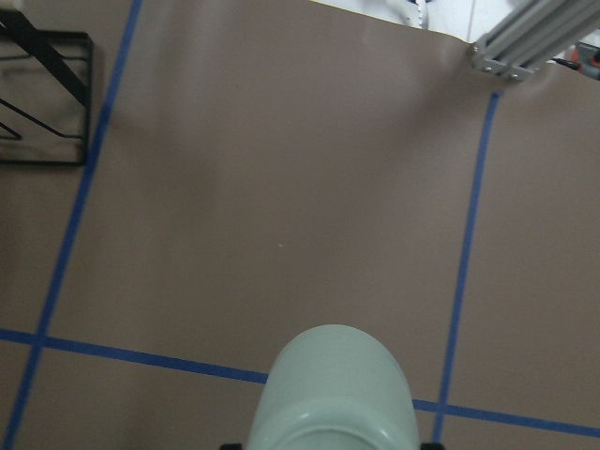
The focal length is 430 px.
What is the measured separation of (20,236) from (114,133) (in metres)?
0.132

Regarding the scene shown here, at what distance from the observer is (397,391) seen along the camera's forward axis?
0.536 ft

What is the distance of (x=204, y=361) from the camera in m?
0.425

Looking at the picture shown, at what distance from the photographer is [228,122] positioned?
448 mm

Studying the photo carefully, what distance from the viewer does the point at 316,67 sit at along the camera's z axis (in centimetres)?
46.5

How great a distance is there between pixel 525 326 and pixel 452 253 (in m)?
0.113

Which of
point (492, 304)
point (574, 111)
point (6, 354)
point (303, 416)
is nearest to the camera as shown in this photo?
point (303, 416)

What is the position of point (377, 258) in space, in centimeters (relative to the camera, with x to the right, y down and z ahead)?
(8.1, 3.3, 45.6)

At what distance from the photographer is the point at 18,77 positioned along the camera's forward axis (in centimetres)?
42.5

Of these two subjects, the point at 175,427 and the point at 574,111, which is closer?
the point at 175,427

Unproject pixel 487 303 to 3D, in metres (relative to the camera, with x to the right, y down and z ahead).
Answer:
(0.201, 0.082, 0.467)

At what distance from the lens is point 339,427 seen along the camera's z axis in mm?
136

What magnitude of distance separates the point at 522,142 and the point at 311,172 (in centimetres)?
24.3

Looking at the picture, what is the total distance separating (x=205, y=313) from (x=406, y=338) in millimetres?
207

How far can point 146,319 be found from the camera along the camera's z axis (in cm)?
42.1

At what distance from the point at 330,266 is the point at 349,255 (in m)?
0.023

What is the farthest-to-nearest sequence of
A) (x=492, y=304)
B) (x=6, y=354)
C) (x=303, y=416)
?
(x=492, y=304) > (x=6, y=354) > (x=303, y=416)

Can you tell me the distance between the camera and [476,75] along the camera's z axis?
1.602 ft

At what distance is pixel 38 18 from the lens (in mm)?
434

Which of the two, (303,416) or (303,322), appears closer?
(303,416)

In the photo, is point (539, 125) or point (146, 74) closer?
point (146, 74)

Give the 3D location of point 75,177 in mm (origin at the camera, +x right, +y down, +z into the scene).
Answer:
(-219, -48, 424)

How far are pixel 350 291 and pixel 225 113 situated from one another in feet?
0.733
